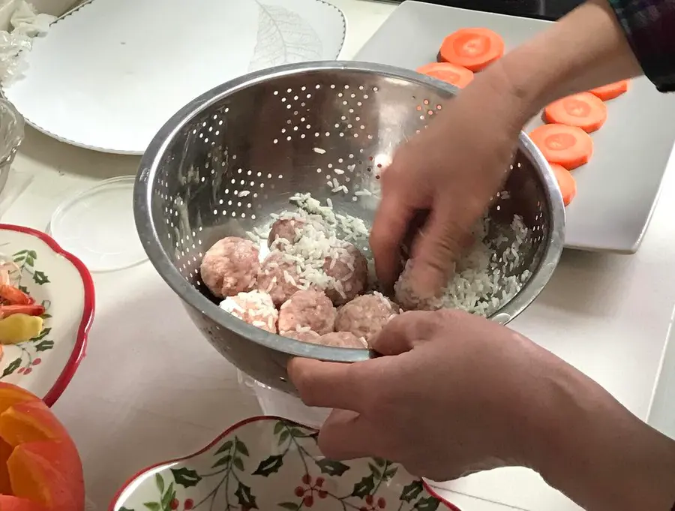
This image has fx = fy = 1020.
how long the raw meatball at (365, 315) is? Approx. 3.8 centimeters.
Along its longest axis, how long is the orange carrot slice at (577, 112)? Approx. 4.8 centimeters.
What's the distance to the clear plastic lid from the camera position? Approx. 73.4 centimeters.
Tell me which of the raw meatball at (365, 315) and the orange carrot slice at (577, 112) is more distant from the lens. The orange carrot slice.
